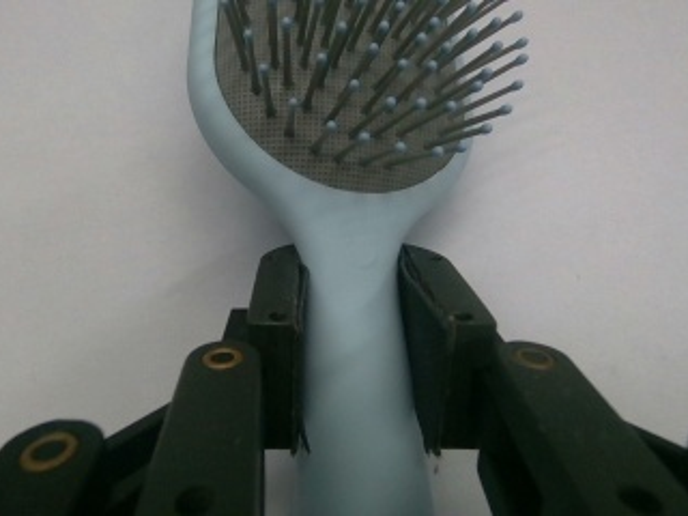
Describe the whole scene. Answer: A pale blue hairbrush with dark, blue-tipped bristles lies against a plain, light background. Two black gripper jaws are positioned on either side of its handle. The top of the brush is cut off by the edge of the photo.
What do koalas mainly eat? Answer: Eucalyptus leaves
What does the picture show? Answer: A black gripper has its jaws on either side of the handle of a pale blue hairbrush.
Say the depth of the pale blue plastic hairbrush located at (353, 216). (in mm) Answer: 93 millimeters
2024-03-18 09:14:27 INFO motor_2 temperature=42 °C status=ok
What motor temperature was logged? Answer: The logged motor temperature was 42 °C.
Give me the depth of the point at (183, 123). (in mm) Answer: 135 millimeters
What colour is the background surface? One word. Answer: White
